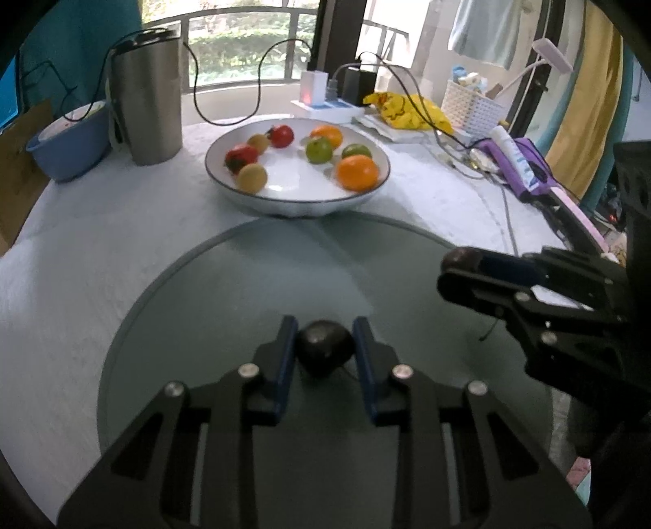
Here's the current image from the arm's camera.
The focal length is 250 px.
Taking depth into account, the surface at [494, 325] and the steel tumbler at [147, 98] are 38.3 centimeters apart.
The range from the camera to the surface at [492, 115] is 33.3 centimeters.
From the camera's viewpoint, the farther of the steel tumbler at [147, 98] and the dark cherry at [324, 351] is the steel tumbler.
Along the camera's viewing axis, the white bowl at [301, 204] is 16.6 centimeters out.
